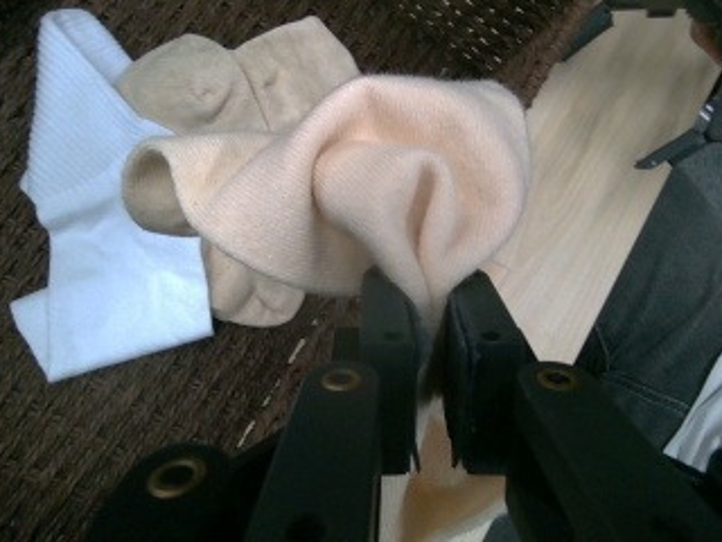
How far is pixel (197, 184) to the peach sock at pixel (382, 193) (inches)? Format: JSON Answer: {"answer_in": 1.4}
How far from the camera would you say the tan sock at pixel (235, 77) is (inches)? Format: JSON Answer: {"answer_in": 10.4}
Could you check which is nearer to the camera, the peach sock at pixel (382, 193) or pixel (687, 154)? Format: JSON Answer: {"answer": "peach sock at pixel (382, 193)"}
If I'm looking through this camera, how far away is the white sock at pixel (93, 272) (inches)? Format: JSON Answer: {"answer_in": 10.2}
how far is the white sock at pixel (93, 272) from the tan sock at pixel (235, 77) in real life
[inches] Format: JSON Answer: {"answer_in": 5.0}
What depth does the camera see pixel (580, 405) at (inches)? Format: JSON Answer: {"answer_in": 2.5}
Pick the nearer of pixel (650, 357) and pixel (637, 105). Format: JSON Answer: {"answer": "pixel (637, 105)"}
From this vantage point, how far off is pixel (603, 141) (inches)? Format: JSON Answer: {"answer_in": 14.1}
